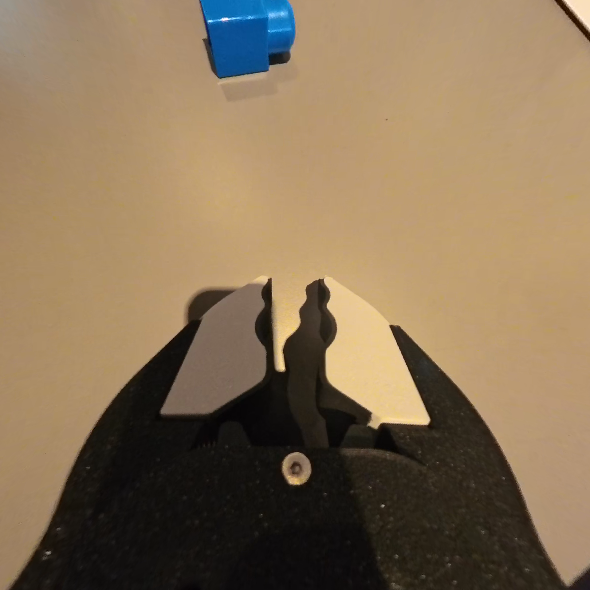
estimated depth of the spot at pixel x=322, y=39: 19.3 centimetres
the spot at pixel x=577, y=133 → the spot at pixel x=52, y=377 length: 39.0 centimetres
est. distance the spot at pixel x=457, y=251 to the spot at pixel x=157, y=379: 18.2 centimetres
